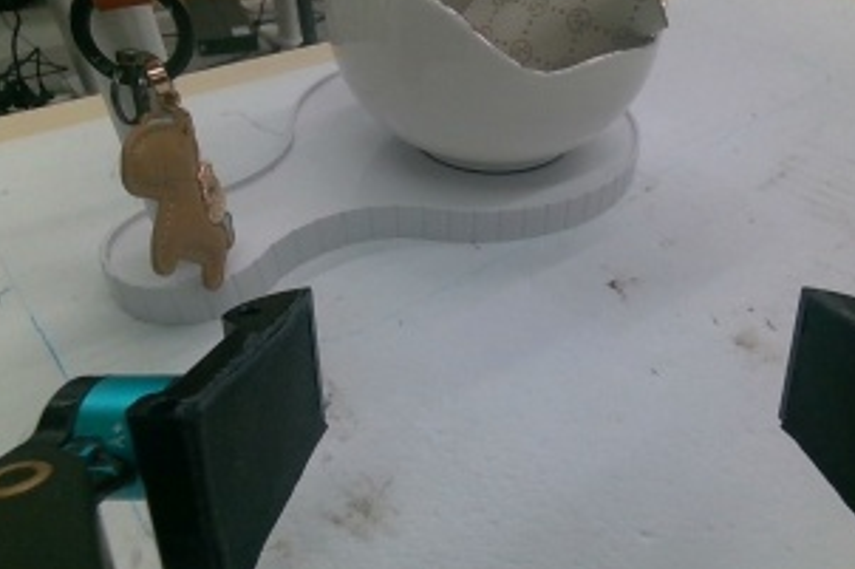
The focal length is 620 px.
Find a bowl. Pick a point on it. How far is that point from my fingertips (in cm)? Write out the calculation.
Where the fingertips would meet: at (551, 357), depth ~ 11.4 cm
Bowl: at (496, 114), depth ~ 22.3 cm
Ahead = object depth - fingertip depth = 22.3 - 11.4 = 10.9 cm
Right of the fingertips ~ -1.0 cm
Down from the fingertips ~ -8.1 cm
Straight-line distance = sqrt(ahead**2 + right**2 + down**2) = sqrt(10.9**2 + (-1.0)**2 + (-8.1)**2) = 13.6 cm
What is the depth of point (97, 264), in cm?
22.8
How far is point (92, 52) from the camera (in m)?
0.155
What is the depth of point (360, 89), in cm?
23.9
